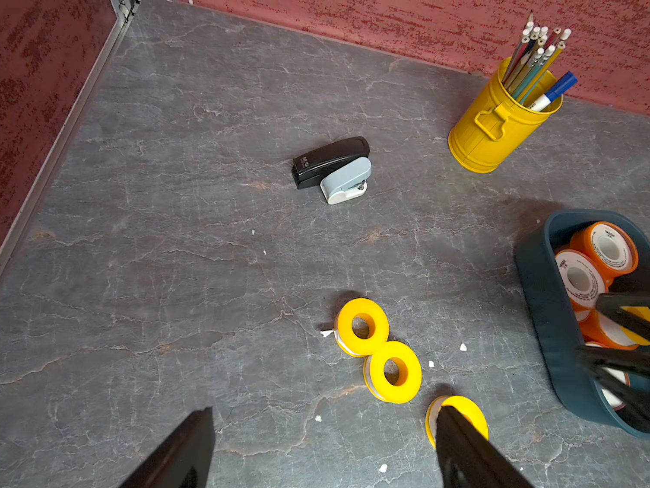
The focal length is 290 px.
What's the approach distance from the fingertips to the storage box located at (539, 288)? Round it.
About 24 cm
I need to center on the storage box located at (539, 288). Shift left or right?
Right
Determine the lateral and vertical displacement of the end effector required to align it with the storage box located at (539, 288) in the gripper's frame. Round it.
27 cm to the right, then 11 cm down
